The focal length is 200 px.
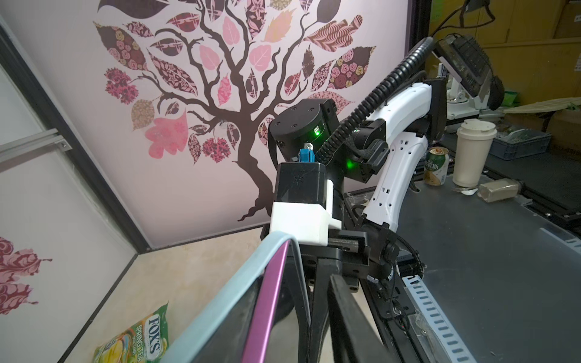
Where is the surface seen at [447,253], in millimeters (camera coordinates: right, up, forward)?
(370, -181, 488)

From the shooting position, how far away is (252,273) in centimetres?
8.2

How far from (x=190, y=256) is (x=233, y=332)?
708 mm

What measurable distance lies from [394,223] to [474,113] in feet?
3.63

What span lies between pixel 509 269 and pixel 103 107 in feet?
3.53

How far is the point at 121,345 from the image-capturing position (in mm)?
433

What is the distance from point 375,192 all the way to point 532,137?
2.59 meters

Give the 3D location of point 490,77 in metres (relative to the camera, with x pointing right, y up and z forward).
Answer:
(0.624, 0.281, 0.641)

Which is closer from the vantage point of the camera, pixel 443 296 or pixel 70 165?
pixel 443 296

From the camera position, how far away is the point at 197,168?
67.5cm

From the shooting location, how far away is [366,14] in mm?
531

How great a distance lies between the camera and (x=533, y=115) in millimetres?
2051

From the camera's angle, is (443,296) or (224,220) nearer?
(443,296)

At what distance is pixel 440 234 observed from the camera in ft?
1.76

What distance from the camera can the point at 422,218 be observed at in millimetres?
591

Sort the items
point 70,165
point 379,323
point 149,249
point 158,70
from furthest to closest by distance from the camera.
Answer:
1. point 149,249
2. point 70,165
3. point 158,70
4. point 379,323

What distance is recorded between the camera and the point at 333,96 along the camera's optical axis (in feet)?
2.01
